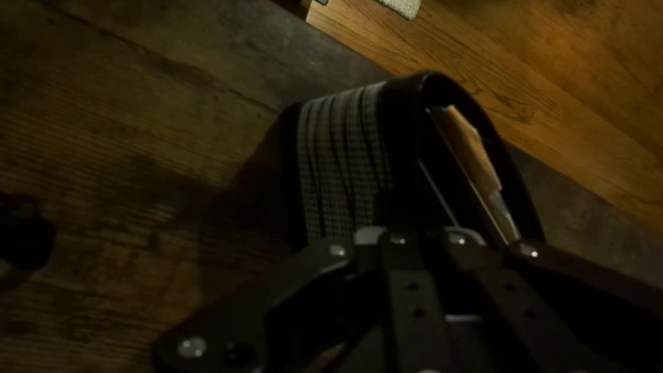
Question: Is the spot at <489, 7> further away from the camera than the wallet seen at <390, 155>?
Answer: yes

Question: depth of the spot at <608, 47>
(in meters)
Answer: Approximately 1.607 m.

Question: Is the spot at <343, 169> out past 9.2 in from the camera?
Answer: no

